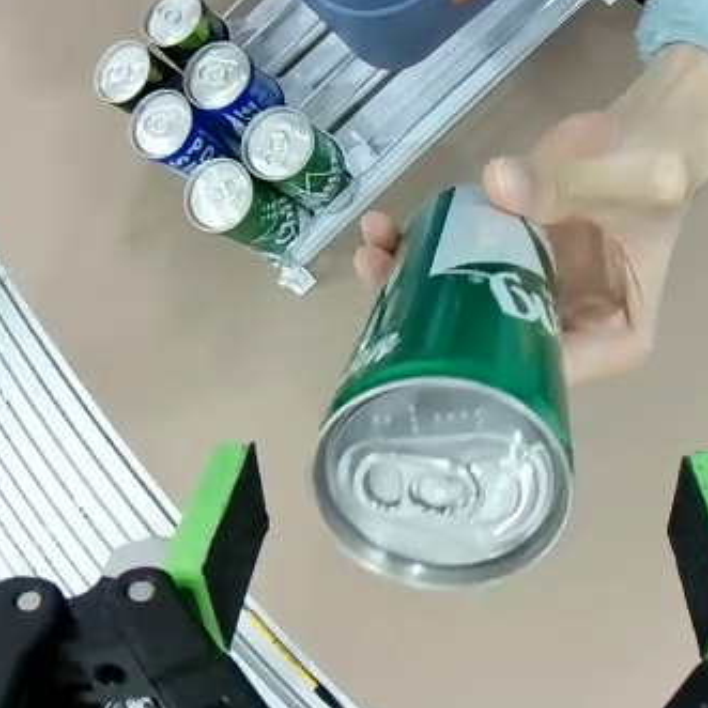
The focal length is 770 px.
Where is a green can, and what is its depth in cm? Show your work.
Position in the image: (287, 152)
Endpoints: (273, 185), (317, 130)
Apparent span = √((317 − 273)² + (185 − 130)²) = 70 px
Real span ≈ 4.8 cm
Depth = focal length × real span ÷ apparent span = 770 × 4.8 ÷ 70 = 52.8 cm
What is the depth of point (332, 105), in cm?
65.2
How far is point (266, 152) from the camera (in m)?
0.509
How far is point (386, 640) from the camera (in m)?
0.586
